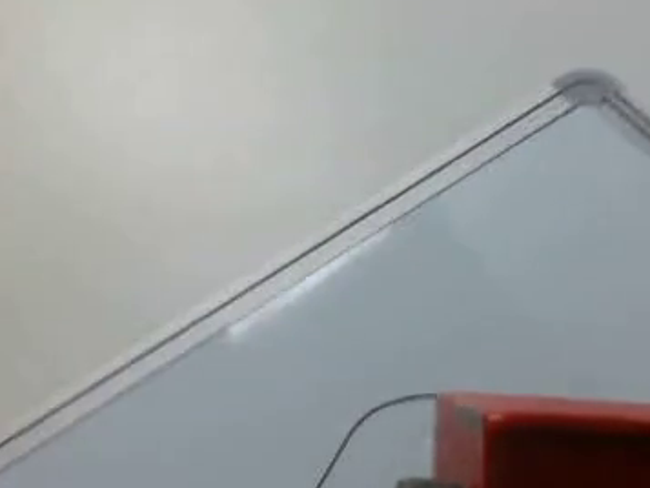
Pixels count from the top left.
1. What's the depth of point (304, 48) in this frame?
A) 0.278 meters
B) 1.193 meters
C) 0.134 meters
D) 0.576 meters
D) 0.576 meters
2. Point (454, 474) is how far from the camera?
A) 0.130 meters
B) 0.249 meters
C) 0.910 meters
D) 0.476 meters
A) 0.130 meters
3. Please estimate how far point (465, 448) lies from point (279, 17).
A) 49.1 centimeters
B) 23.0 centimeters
A) 49.1 centimeters
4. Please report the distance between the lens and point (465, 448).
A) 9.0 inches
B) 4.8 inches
B) 4.8 inches
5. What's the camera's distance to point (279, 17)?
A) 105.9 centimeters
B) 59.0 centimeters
B) 59.0 centimeters
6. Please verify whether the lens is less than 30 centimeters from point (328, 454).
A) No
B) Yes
A) No
